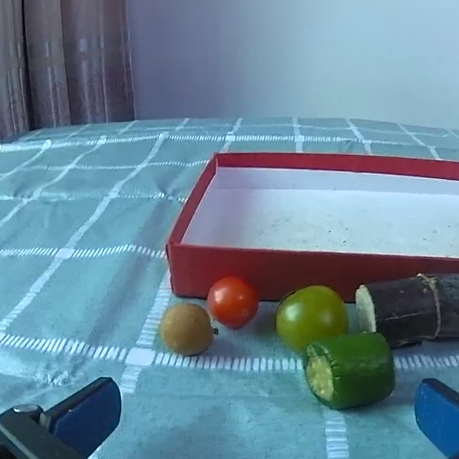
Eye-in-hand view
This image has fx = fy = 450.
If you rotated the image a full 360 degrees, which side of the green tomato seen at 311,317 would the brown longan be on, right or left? left
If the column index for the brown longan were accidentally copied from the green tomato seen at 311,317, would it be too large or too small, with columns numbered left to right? too large
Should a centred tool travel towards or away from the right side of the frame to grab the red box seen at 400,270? towards
